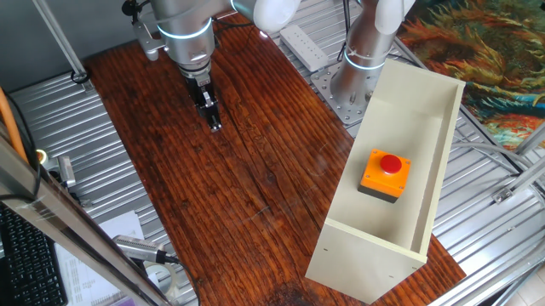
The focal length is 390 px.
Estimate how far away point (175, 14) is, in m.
0.659
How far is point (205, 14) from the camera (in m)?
0.700
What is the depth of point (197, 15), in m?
0.681
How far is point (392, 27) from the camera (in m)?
0.992
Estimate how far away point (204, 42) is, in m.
0.741
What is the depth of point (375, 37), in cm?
101.1
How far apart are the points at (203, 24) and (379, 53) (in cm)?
54.6
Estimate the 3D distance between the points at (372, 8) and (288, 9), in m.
0.354
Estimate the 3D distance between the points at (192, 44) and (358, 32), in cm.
49.5
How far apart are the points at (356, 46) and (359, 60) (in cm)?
4.7
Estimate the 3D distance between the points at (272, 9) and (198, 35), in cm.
15.8
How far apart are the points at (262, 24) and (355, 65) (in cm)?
51.6
